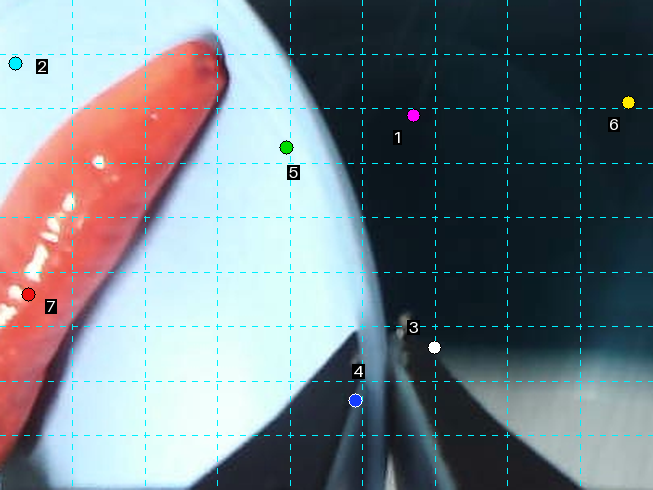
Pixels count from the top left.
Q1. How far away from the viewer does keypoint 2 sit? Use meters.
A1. 0.196 m.

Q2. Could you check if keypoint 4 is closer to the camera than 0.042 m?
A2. No.

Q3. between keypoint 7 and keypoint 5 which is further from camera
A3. Keypoint 7.

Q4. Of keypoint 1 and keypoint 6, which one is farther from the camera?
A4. Keypoint 1.

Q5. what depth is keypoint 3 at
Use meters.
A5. 0.212 m.

